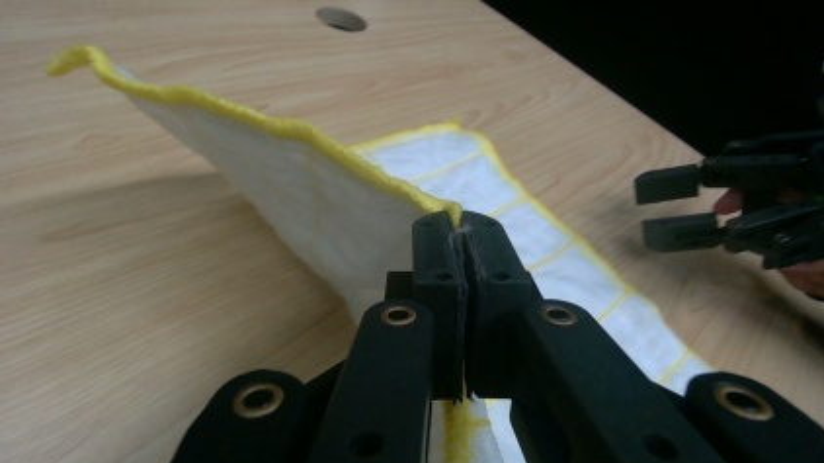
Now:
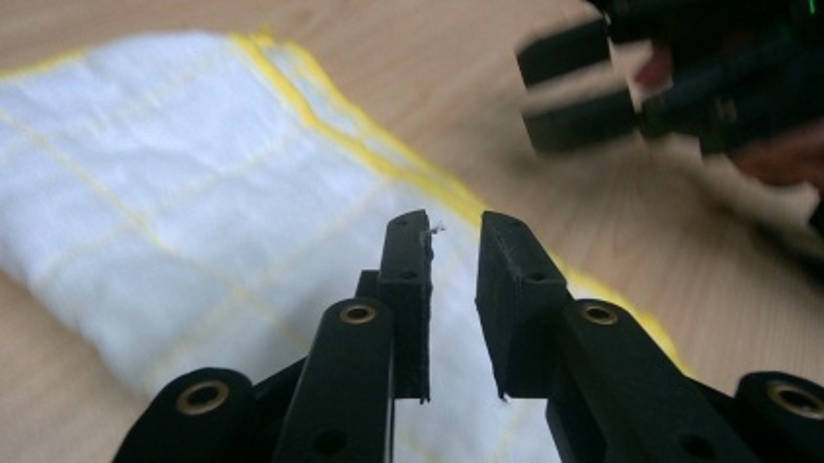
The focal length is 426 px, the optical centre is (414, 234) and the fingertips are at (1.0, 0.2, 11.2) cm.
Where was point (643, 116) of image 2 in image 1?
[724, 232]
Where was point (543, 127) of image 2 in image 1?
[655, 230]
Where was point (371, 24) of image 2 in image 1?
[519, 125]
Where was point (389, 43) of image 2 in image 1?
[532, 140]
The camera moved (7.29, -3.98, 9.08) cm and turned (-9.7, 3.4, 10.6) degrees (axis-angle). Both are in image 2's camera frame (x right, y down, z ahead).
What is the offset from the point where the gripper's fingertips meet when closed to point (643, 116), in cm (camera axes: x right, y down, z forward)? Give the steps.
Same point in image 1: (724, 232)
Lens distortion: small, but the parallax is too slight for a reliable depth
Depth by eye ≈ 15.5 cm
Right of the camera = (x - centre x) · depth / focal length = (643 - 414) · 15.5 / 426 = 8.3 cm
Down from the camera = (y - centre y) · depth / focal length = (116 - 234) · 15.5 / 426 = -4.3 cm
Offset = (right, down, depth) - fingertips = (8.3, -4.3, 15.5) - (1.0, 0.2, 11.2) = (7.3, -4.5, 4.3) cm
Between the fingers? no
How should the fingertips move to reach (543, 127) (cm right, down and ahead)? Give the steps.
Same point in image 1: (655, 230)
Lens distortion: small
Without the rotation = (655, 230) rotated by (9.7, -3.4, -10.6) degrees = (617, 117)
Disparity in x = 617 - 543 = 74 px
Pixels from centre = 617 - 414 = 203 px
Depth = (focal length · move right - pixels from centre · move ahead) / disparity = (426 · 7.29 - 203 · 9.08) / 74 = (3105.54 - 1843.24) / 74 = 1262.3 / 74 = 17.1 cm
Right of the camera = (x - centre x) · depth / focal length = (543 - 414) · 17.1 / 426 = 5.2 cm
Down from the camera = (y - centre y) · depth / focal length = (127 - 234) · 17.1 / 426 = -4.3 cm
Offset = (right, down, depth) - fingertips = (5.2, -4.3, 17.1) - (1.0, 0.2, 11.2) = (4.2, -4.5, 5.9) cm
Between the fingers? no
